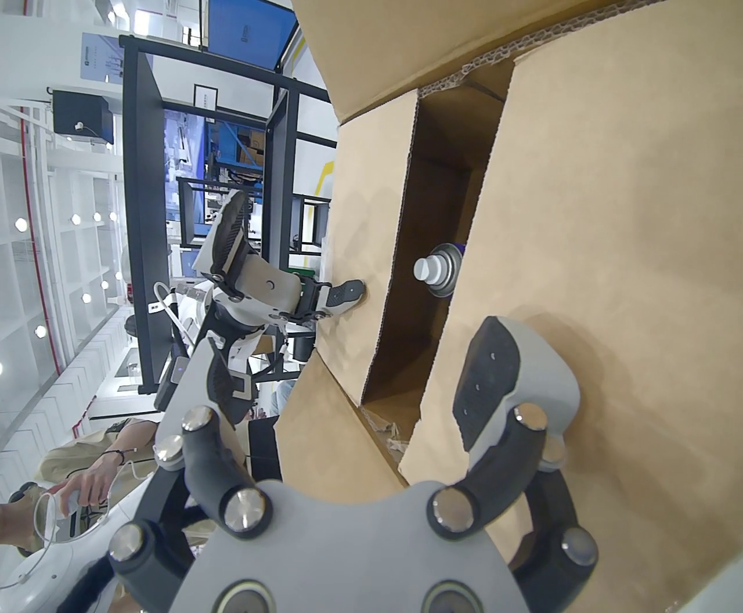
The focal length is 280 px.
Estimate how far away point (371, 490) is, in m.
0.198
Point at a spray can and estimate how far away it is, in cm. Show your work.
Position in the image: (437, 271)
Opposite edges: (430, 292), (442, 243)
Size in the image = √((442 - 430)² + (292 - 243)²) = 50 px
Real size ≈ 3.8 cm
Distance from the camera = focal length × real size / size in the image = 280 × 3.8 / 50 = 21.3 cm
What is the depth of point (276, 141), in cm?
87.9
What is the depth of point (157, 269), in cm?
74.1
